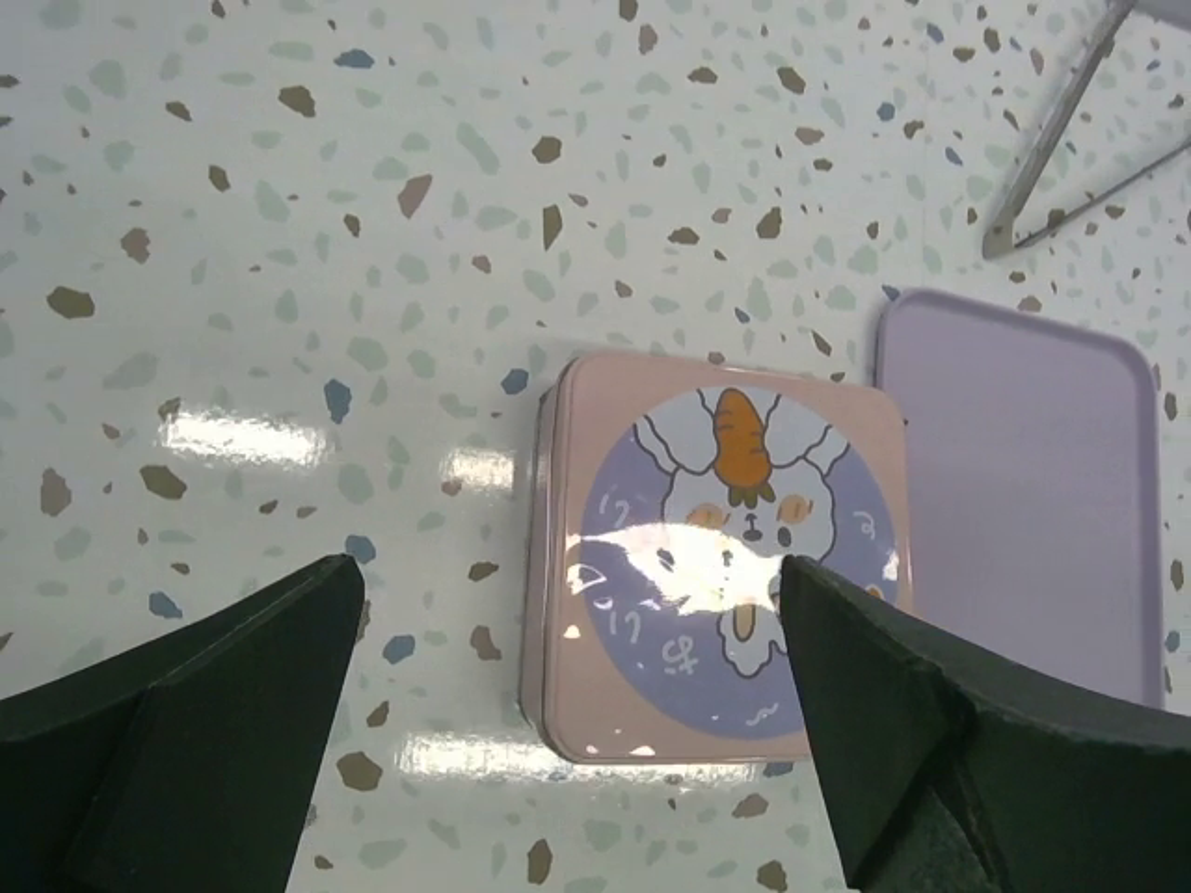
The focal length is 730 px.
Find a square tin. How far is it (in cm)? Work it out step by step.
Pixel: (683, 473)
Opposite edges: (709, 760), (732, 368)
Apparent size = sqrt((732 - 709)**2 + (760 - 368)**2) = 393 px
Actual size ~ 17.8 cm
Depth = focal length * actual size / apparent size = 730 * 17.8 / 393 = 33.1 cm
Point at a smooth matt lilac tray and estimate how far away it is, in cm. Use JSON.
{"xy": [1031, 413], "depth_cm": 47.4}
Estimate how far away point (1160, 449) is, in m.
0.51
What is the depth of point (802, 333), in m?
0.43
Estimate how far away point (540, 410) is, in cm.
38.2
